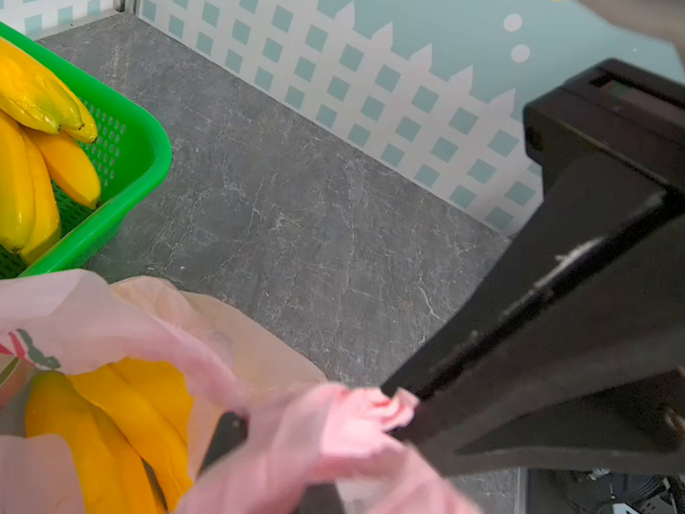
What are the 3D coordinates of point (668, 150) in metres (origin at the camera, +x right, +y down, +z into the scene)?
(0.069, -0.023, 0.114)

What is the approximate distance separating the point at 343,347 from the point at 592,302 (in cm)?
36.0

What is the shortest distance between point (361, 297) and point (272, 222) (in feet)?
0.401

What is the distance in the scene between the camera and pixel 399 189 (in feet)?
2.193

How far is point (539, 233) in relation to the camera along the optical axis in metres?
0.117

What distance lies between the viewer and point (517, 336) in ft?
0.362

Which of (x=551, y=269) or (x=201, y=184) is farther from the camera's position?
(x=201, y=184)

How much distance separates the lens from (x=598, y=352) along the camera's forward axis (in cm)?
10.2

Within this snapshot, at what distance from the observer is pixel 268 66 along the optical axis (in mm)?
724

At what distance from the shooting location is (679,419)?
11.6 cm

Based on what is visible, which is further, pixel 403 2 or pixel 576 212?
pixel 403 2

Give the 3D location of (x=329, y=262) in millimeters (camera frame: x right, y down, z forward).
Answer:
(-18, 3, 519)

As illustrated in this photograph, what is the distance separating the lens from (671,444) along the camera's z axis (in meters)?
0.122

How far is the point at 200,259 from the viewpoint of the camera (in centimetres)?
44.5

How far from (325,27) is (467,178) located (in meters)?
0.297

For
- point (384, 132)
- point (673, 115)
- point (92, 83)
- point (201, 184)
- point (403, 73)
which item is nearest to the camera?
point (673, 115)

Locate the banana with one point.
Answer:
(107, 482)

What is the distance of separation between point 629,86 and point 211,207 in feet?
1.389
